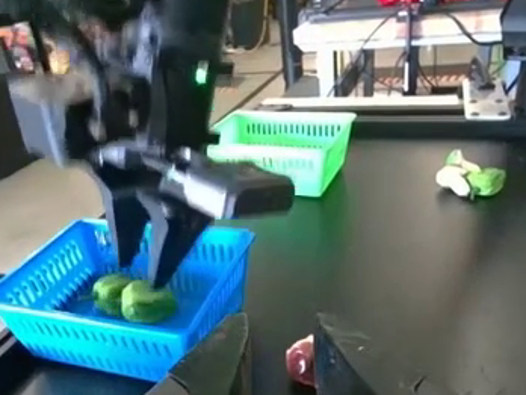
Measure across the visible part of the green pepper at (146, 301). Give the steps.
Physical size ~ 3.9 cm
Endpoints: (121, 301), (176, 301)
Size in the image = 176 - 121 = 55 px
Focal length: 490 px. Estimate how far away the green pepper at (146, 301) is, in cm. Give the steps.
Distance = focal length * physical size / size in the image = 490 * 3.9 / 55 = 34.7 cm
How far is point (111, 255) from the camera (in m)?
0.394
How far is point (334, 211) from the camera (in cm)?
47.3
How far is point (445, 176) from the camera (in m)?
0.477
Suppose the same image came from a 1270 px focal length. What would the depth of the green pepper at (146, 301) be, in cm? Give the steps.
Distance = focal length * physical size / size in the image = 1270 * 3.9 / 55 = 90.1 cm
